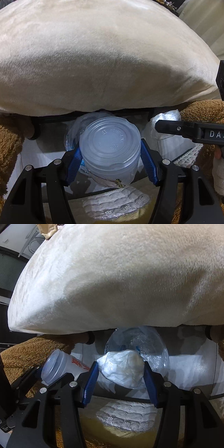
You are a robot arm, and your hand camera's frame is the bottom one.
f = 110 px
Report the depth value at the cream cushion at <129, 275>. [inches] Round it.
3
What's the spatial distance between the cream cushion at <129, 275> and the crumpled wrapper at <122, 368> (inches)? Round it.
3
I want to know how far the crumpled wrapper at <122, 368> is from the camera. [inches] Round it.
4
